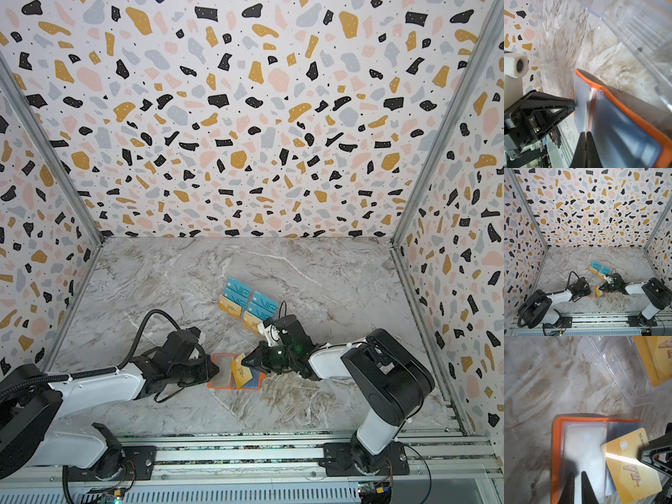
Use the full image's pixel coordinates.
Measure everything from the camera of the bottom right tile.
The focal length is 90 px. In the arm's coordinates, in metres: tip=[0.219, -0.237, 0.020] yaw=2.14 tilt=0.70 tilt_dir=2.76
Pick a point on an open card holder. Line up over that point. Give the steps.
Open card holder: pixel (557, 452)
Spot straight below the gripper: (570, 472)
Error right in the image ≈ -0.017 m
Error up in the image ≈ 0.026 m
Image right, in the arm's axes = (cos(yaw), sin(yaw)) = (cos(2.14), sin(2.14)) = (-0.539, 0.842)
Image up, in the arm's axes = (-sin(yaw), cos(yaw)) = (-0.842, -0.539)
Move = error right * image right + error up * image up = -0.017 * (-0.539, 0.842) + 0.026 * (-0.842, -0.539) = (-0.013, -0.028) m
New position = tip + move = (0.219, -0.237) + (-0.013, -0.028) = (0.206, -0.265) m
Distance to move = sqrt((-0.013)^2 + (-0.028)^2) = 0.031 m
Lined up before moving (within 0.02 m)? 0.031 >= 0.02, so no
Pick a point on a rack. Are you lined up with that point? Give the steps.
Rack: pixel (619, 372)
Spot straight below the gripper: (570, 472)
Error right in the image ≈ 0.079 m
Error up in the image ≈ 0.116 m
Image right, in the arm's axes = (cos(yaw), sin(yaw)) = (cos(2.14), sin(2.14)) = (-0.539, 0.842)
Image up, in the arm's axes = (-sin(yaw), cos(yaw)) = (-0.842, -0.539)
Move = error right * image right + error up * image up = 0.079 * (-0.539, 0.842) + 0.116 * (-0.842, -0.539) = (-0.140, 0.004) m
New position = tip + move = (0.219, -0.237) + (-0.140, 0.004) = (0.079, -0.233) m
Distance to move = sqrt((-0.140)^2 + 0.004^2) = 0.140 m
Lined up (within 0.02 m)? 0.140 >= 0.02, so no
